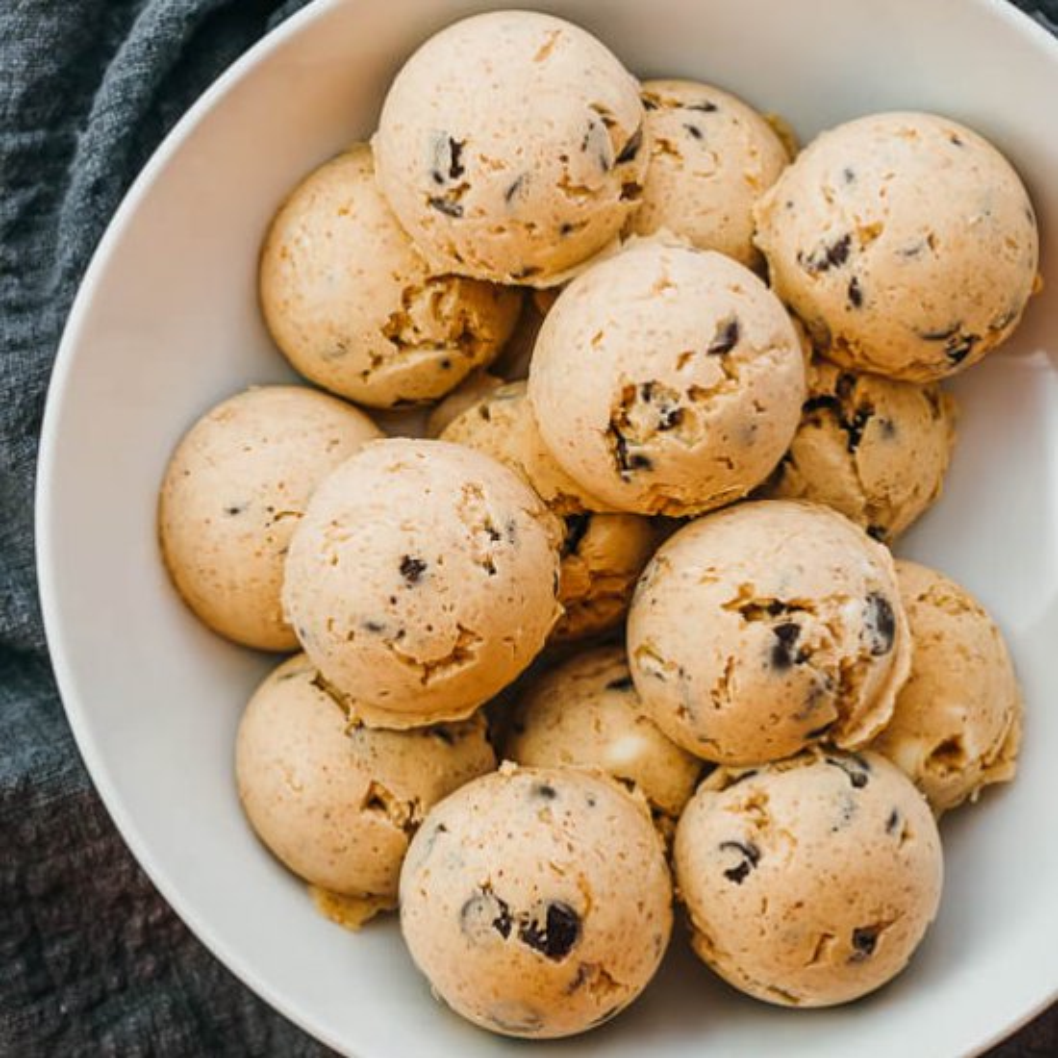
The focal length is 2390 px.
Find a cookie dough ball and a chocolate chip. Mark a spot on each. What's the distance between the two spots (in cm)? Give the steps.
Cookie dough ball: at (901, 245), depth: about 33.9 cm
Chocolate chip: at (553, 932), depth: about 32.7 cm
Difference across the image: about 10.8 cm
Depth difference = 33.9 - 32.7 = 1.2 cm
Straight-line distance = sqrt(difference across the image^2 + depth difference^2) = sqrt(10.8^2 + 1.2^2) = 10.9 cm
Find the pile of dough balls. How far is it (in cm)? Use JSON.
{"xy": [614, 528], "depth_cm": 35.5}
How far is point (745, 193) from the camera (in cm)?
35.7
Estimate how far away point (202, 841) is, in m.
0.350
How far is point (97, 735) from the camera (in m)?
0.343
